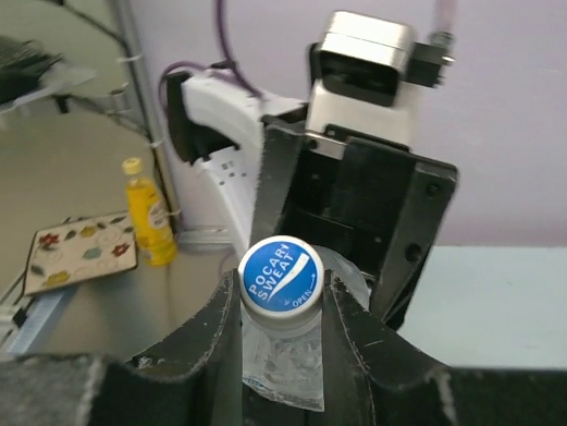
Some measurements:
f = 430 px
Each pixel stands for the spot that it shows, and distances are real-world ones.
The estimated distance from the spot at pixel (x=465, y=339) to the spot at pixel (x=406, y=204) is 54.6 centimeters.
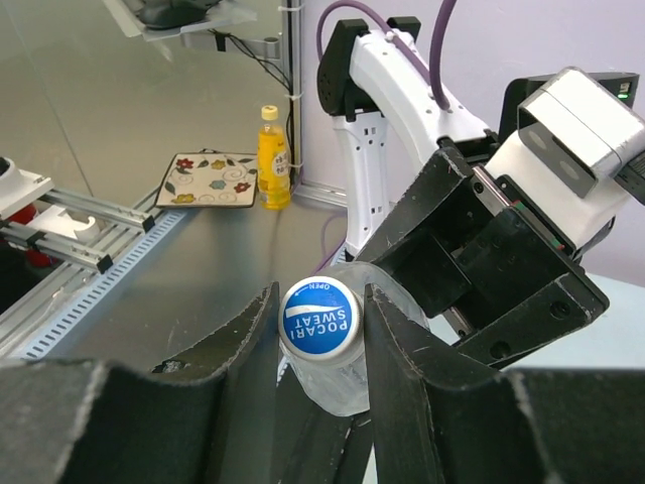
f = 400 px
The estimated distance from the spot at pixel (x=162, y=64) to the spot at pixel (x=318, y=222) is 67.0 centimeters.
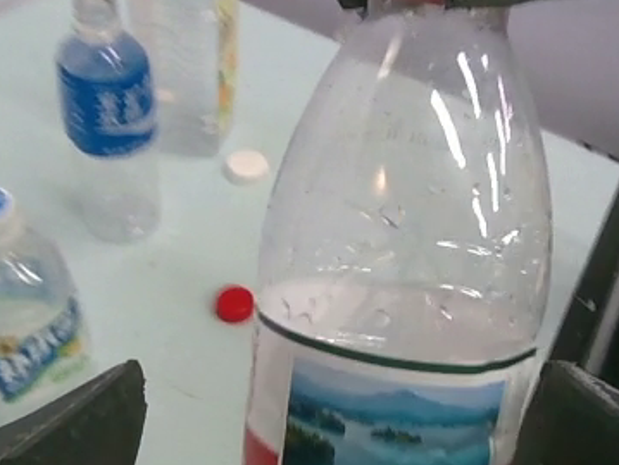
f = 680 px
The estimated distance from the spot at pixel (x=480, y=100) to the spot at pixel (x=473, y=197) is 1.9 centimeters.
